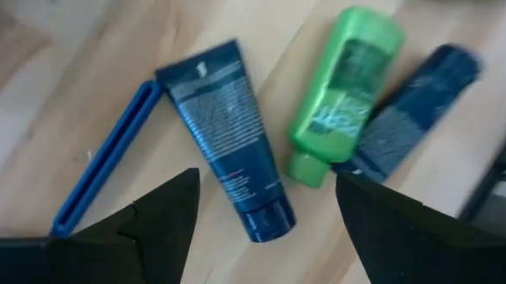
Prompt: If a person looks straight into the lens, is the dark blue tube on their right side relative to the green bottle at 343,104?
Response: yes

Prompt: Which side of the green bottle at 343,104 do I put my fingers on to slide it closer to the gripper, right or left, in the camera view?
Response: right

